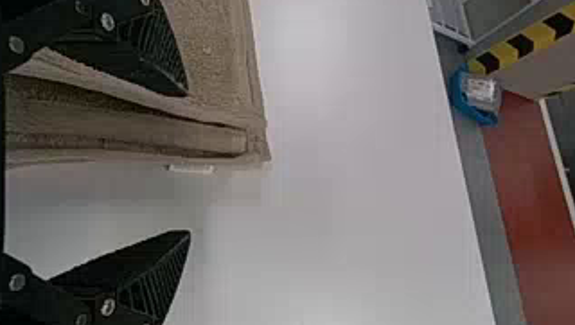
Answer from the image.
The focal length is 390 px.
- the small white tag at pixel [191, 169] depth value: 25 cm.
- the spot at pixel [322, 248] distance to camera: 29 cm.
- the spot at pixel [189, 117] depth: 25 cm.
